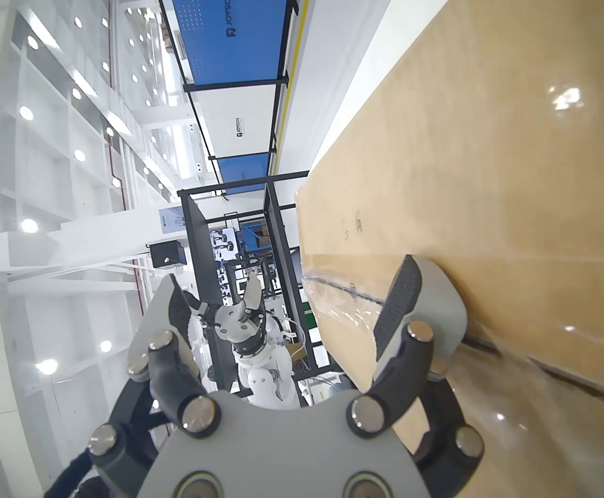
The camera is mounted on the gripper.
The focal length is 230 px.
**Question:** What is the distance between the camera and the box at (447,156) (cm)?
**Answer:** About 8.3 centimeters

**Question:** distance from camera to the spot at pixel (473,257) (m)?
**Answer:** About 0.080 meters

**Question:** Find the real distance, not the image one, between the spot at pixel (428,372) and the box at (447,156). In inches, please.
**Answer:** About 3.0 inches

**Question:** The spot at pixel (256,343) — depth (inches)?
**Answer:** About 16.2 inches

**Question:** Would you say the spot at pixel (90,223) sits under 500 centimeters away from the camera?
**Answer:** Yes

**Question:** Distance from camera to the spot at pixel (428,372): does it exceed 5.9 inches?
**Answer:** No

